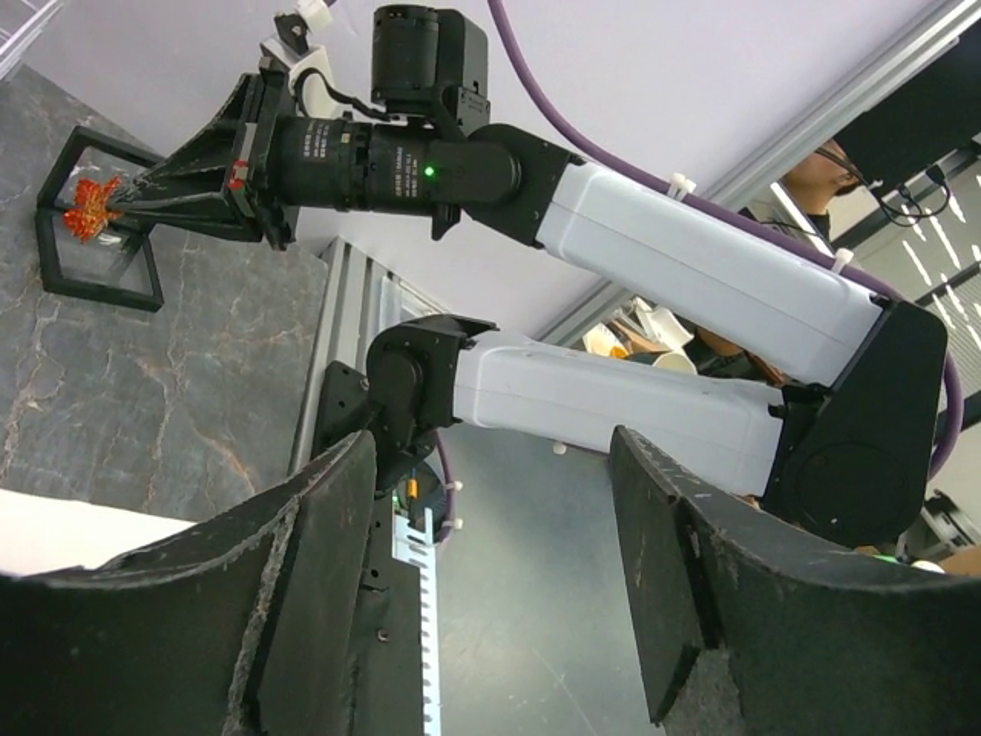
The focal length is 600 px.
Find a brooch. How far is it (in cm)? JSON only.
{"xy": [89, 207], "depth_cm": 36.9}
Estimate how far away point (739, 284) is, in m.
0.314
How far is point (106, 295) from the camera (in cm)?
39.2
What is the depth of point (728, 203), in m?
0.678
